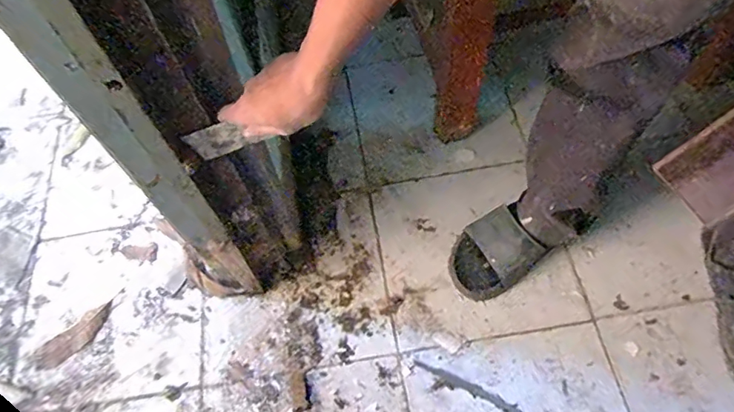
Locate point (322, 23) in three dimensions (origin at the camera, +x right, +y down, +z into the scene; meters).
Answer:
(-0.035, -0.141, 0.386)

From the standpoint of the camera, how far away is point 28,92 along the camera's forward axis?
1093 millimetres

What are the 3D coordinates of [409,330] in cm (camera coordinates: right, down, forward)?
(6.6, 19.2, 77.6)

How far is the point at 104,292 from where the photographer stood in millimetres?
835

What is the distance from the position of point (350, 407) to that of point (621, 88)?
0.545m

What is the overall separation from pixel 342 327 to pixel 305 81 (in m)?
0.466

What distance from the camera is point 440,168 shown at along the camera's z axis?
92.4cm

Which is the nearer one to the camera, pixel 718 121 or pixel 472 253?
pixel 718 121

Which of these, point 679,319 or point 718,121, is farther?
point 679,319

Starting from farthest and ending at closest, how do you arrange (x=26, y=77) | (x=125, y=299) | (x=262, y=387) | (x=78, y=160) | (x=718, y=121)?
(x=26, y=77), (x=78, y=160), (x=125, y=299), (x=262, y=387), (x=718, y=121)

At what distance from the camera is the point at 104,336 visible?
0.804m

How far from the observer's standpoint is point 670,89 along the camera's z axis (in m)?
0.495

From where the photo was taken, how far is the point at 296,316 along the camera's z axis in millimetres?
802

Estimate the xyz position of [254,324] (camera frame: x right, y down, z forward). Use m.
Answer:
(-0.180, 0.190, 0.801)

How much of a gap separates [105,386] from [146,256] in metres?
0.216

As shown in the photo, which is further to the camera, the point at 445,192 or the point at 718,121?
the point at 445,192

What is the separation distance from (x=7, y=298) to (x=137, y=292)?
228 millimetres

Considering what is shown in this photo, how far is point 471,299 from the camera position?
782 millimetres

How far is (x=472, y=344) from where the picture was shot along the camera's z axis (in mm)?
757

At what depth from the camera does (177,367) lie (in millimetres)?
773

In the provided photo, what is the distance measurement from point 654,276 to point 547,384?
0.841ft

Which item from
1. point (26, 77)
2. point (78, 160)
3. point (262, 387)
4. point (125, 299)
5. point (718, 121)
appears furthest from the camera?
point (26, 77)

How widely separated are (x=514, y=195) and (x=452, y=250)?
0.479 feet
